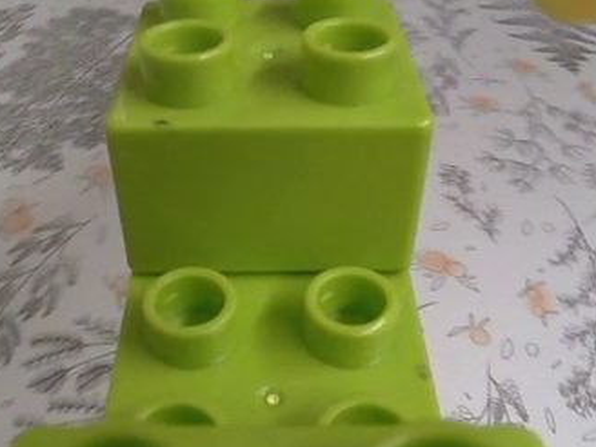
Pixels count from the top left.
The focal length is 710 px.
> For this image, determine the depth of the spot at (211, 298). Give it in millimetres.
Approximately 85 millimetres.
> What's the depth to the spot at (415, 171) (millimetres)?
Its depth is about 81 millimetres.
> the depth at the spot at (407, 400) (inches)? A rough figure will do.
Depth: 3 inches.
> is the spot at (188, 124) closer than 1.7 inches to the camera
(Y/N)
N.
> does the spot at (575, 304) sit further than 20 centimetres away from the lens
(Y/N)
Y.
